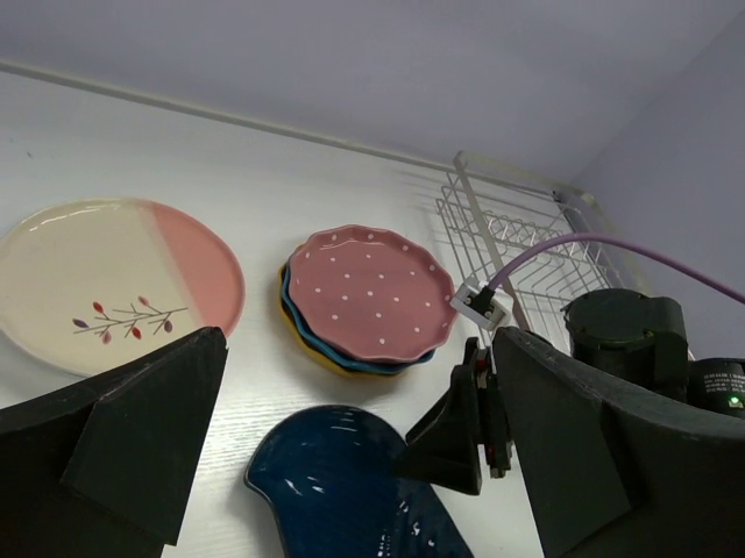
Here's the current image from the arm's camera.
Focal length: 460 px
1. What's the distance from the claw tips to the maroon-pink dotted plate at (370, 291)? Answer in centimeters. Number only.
36.9
